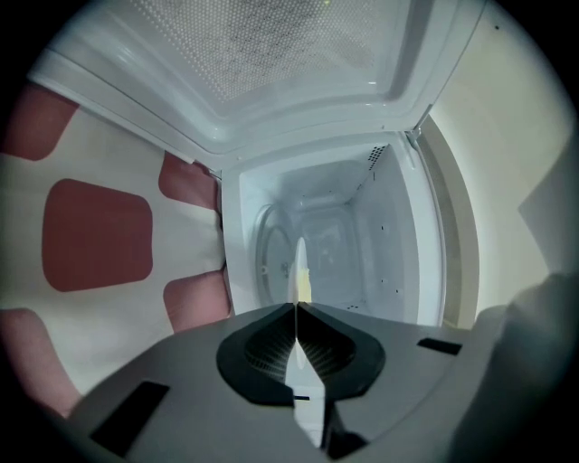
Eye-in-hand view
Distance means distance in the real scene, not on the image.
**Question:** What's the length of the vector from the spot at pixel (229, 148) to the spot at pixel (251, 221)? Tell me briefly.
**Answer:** About 85mm, straight-line.

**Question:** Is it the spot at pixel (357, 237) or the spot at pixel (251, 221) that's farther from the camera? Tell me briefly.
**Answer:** The spot at pixel (357, 237).

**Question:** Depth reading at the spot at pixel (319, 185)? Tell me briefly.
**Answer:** The camera is 275mm from the spot at pixel (319, 185).

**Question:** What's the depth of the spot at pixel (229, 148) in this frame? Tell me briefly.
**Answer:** 113mm from the camera.

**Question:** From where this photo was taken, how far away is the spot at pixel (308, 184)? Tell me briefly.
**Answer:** Roughly 260mm from the viewpoint.

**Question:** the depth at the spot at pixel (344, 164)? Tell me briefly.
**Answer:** Roughly 169mm.

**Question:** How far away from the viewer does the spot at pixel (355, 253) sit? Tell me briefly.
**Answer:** The spot at pixel (355, 253) sits about 352mm away.

